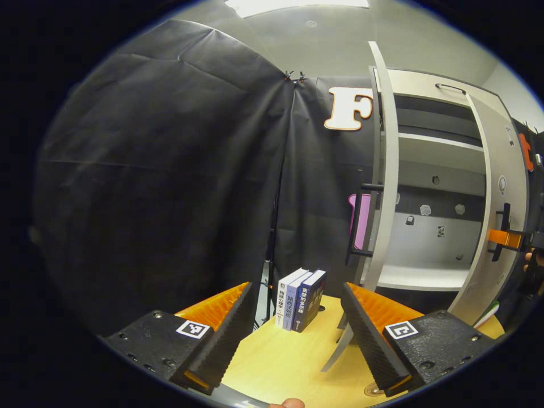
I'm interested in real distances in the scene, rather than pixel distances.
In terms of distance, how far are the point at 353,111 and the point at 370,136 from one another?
0.17m

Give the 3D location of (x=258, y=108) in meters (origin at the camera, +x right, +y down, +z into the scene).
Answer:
(-0.068, -0.422, 0.619)

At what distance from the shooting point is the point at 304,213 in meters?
0.81

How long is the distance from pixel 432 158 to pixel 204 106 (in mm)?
757

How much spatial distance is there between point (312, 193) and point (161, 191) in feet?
1.98

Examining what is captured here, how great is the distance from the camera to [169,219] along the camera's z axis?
43.3 centimetres

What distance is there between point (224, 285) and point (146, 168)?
1.818 ft

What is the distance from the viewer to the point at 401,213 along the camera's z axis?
21.63 inches

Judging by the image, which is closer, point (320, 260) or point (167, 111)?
point (167, 111)

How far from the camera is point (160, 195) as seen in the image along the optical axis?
402 mm

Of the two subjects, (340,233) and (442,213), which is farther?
(340,233)

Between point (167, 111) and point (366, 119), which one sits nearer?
point (167, 111)

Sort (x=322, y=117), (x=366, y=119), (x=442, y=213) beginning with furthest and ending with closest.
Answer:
(x=322, y=117), (x=366, y=119), (x=442, y=213)

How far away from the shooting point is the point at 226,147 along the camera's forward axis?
0.55 meters

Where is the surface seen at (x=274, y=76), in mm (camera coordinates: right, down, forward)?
(-18, -694, 671)

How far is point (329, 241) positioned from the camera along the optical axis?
77.1cm

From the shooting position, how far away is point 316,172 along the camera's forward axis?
78.1 centimetres

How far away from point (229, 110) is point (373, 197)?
521 mm

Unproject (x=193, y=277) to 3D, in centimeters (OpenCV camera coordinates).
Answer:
(-26.7, 27.0, 51.3)

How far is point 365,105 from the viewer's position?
25.10 inches

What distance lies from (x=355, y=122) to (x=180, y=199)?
0.77 metres

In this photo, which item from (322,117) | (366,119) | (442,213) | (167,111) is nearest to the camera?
(167,111)

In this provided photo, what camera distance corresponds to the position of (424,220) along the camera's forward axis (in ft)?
1.62
